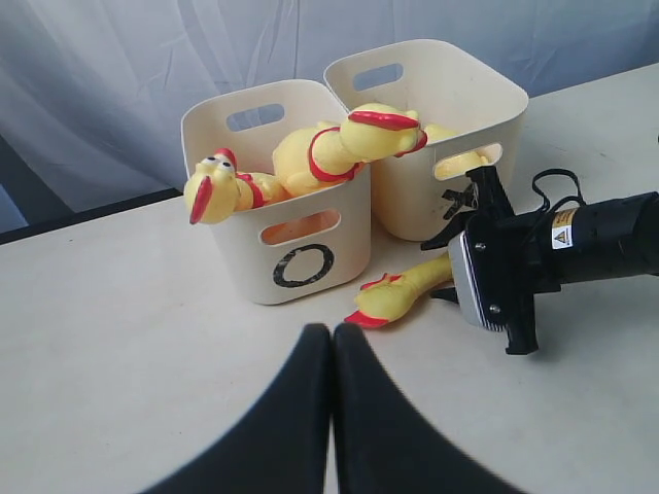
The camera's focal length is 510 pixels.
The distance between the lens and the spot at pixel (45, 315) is 58.2 centimetres.
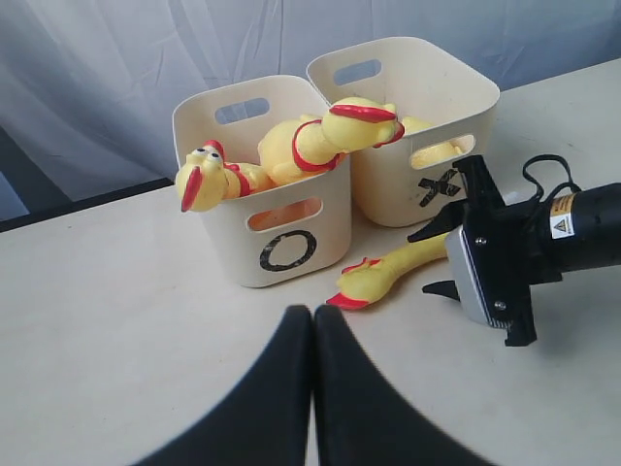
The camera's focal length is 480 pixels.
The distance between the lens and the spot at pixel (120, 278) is 59.3 centimetres.
